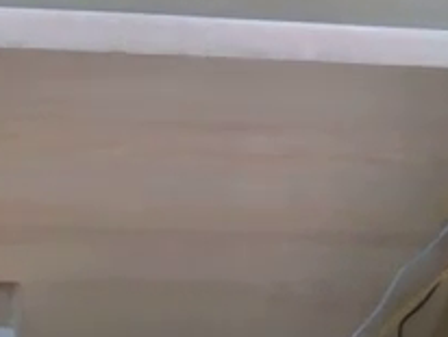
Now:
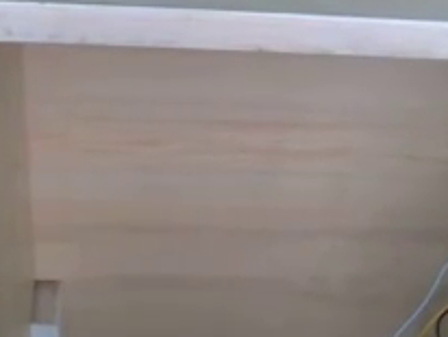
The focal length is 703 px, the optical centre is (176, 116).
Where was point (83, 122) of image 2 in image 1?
[34, 122]
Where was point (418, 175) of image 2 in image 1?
[375, 178]
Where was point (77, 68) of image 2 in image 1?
[25, 68]
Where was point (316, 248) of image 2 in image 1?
[275, 251]
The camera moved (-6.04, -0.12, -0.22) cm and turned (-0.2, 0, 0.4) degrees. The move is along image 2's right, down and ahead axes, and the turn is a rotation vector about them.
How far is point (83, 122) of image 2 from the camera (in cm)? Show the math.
Same point in image 1: (34, 122)
Lens distortion: small
Without the rotation = (34, 122) rotated by (0.2, 0, -0.4) degrees = (34, 121)
Disparity in x = 34 - 83 = -49 px
Pixels from centre = 34 - 176 = -142 px
Depth = (focal length * move right - pixels from centre * move ahead) / disparity = (703 * (-6.04) - (-142) * (-0.22)) / (-49) = (-4246.12 - 31.24) / (-49) = -4277.36 / (-49) = 87.3 cm
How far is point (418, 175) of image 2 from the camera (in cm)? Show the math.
Same point in image 1: (375, 178)
Lens distortion: small
Without the rotation = (375, 178) rotated by (0.2, 0, -0.4) degrees = (375, 174)
Disparity in x = 375 - 418 = -43 px
Pixels from centre = 375 - 176 = 199 px
Depth = (focal length * move right - pixels from centre * move ahead) / disparity = (703 * (-6.04) - 199 * (-0.22)) / (-43) = (-4246.12 - (-43.78)) / (-43) = -4202.34 / (-43) = 97.7 cm
